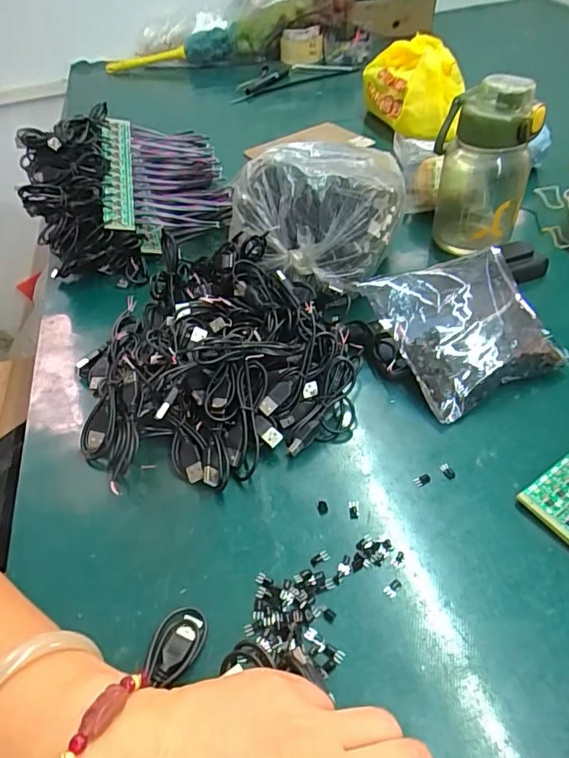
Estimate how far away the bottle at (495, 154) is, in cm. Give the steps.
Opposite edges: (506, 74), (455, 255)
Actual size ~ 20.1 cm
Size in the image = sqrt((506 - 455)**2 + (255 - 74)**2) = 188 px
Focal length ~ 510 px
Distance from the camera = focal length * actual size / size in the image = 510 * 20.1 / 188 = 54.5 cm
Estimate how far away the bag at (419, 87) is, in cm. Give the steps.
Opposite edges: (417, 33), (417, 139)
Actual size ~ 15.7 cm
Size in the image = 139 - 33 = 106 px
Distance from the camera = focal length * actual size / size in the image = 510 * 15.7 / 106 = 75.5 cm
